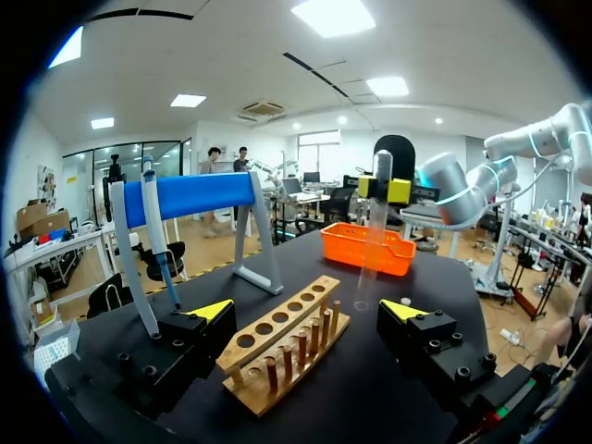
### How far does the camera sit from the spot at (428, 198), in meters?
approximately 0.24 m

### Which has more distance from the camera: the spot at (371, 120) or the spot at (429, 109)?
the spot at (371, 120)

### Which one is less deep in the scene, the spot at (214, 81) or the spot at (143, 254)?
the spot at (143, 254)

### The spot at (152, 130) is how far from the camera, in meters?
approximately 3.56 m

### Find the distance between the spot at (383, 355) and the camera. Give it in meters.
approximately 0.25 m

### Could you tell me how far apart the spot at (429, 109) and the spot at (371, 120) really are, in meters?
approximately 1.68 m

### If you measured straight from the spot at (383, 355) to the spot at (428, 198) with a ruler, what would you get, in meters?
approximately 0.25 m

